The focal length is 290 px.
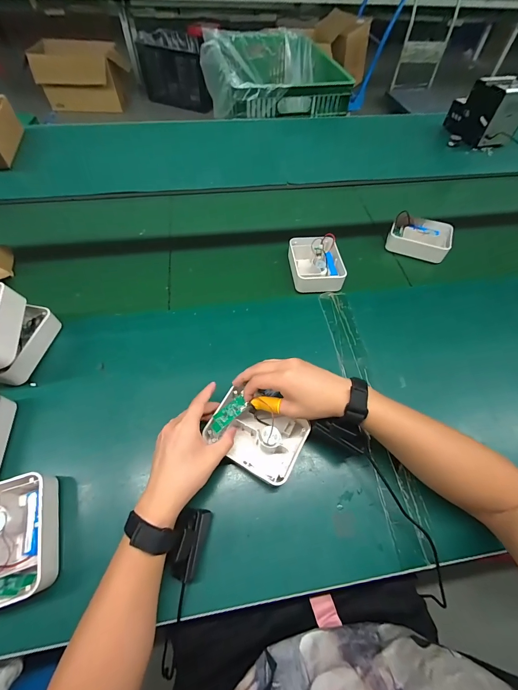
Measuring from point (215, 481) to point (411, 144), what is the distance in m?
1.216

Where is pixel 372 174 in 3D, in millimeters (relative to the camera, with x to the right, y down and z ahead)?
(424, -637, 1088)

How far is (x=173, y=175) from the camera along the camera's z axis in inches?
32.71

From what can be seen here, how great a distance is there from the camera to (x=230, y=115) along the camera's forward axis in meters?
1.059

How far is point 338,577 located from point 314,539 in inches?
1.81

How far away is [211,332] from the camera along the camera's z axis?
1.717 feet

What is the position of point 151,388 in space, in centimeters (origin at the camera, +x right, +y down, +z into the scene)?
(-17.7, 7.1, 47.8)

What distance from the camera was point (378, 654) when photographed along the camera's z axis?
11.51 inches

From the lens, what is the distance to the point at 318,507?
0.394 meters

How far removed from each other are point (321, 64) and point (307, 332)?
4.632 ft

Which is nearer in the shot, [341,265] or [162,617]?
[162,617]

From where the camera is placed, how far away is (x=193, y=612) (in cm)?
33.5

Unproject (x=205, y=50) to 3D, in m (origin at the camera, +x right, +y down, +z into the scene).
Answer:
(-0.215, -1.193, 1.180)

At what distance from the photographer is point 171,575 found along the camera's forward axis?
33.9 centimetres

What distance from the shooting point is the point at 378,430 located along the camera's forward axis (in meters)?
0.373

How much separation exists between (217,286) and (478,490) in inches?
20.17

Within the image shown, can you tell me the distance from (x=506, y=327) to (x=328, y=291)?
1.102ft

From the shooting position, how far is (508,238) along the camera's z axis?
0.645m

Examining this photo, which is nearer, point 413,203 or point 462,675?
point 462,675

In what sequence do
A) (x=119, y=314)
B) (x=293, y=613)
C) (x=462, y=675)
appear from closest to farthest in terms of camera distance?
(x=462, y=675) → (x=293, y=613) → (x=119, y=314)

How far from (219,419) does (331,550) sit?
216 mm

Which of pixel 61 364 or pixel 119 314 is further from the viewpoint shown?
pixel 119 314

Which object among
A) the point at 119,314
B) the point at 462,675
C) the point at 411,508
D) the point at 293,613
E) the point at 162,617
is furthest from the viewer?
the point at 119,314
